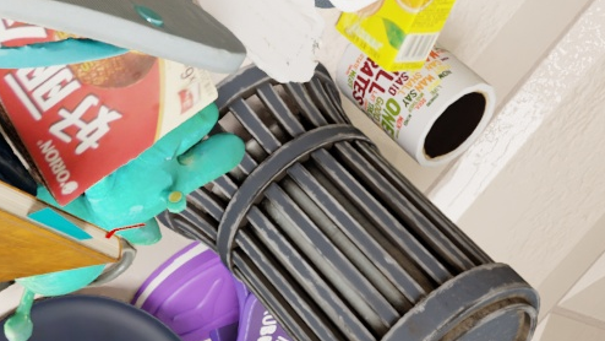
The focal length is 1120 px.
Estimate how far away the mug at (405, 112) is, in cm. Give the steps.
Edge pixels: (346, 46), (467, 147)
Physical span ~ 11.7 cm
Apparent span = sqrt((467 - 346)**2 + (147 - 46)**2) = 158 px
Distance = focal length * physical span / apparent span = 1120 * 11.7 / 158 = 82.9 cm
